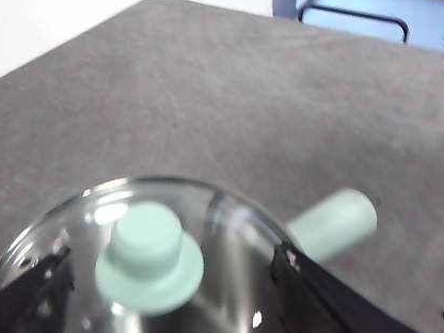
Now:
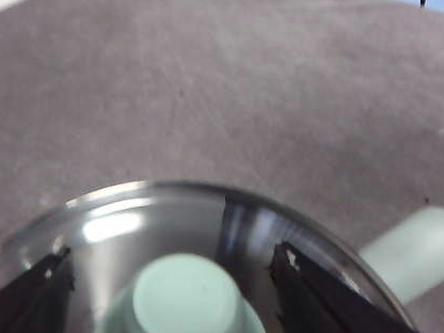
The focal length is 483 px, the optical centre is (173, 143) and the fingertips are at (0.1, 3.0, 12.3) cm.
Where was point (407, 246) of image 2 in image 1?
[323, 217]
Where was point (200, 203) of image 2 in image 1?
[173, 193]
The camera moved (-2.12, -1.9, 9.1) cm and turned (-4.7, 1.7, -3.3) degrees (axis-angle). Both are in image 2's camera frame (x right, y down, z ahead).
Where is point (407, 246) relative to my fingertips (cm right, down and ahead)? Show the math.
In image 1: (323, 217)
Lens distortion: small
Corrected for the turn = (323, 217) rotated by (4.7, -1.7, 3.3) degrees = (303, 184)
Parallax in x = 303 - 407 = -104 px
Pixels from centre = 303 - 173 = 130 px
Depth = (focal length × move right - pixels from centre × move ahead) / parallax = (483 × (-2.12) - 130 × 9.1) / (-104) = (-1023.96 - 1183) / (-104) = -2206.96 / (-104) = 21.2 cm
Right of the camera = (x - centre x) × depth / focal length = (407 - 173) × 21.2 / 483 = 10.3 cm
Down from the camera = (y - centre y) × depth / focal length = (246 - 143) × 21.2 / 483 = 4.5 cm
From the fingertips = (right, down, depth) - fingertips = (10.3, 4.5, 21.2) - (0.1, 3.0, 12.3) = (10.2, 1.5, 8.9) cm
Between the fingers? no
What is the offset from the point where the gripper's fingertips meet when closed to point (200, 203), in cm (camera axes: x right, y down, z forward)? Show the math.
In image 1: (173, 193)
Lens distortion: small
Corrected for the turn = (173, 193) rotated by (4.7, -1.7, 3.3) degrees = (157, 153)
Parallax in y = 153 - 203 = -50 px
Pixels from centre = 153 - 143 = 10 px
Depth = (focal length × move down - pixels from centre × move ahead) / parallax = (483 × (-1.9) - 10 × 9.1) / (-50) = (-917.7 - 91) / (-50) = -1008.7 / (-50) = 20.2 cm
Right of the camera = (x - centre x) × depth / focal length = (200 - 173) × 20.2 / 483 = 1.1 cm
Down from the camera = (y - centre y) × depth / focal length = (203 - 143) × 20.2 / 483 = 2.5 cm
From the fingertips = (right, down, depth) - fingertips = (1.1, 2.5, 20.2) - (0.1, 3.0, 12.3) = (1.0, -0.5, 7.9) cm
Between the fingers? no
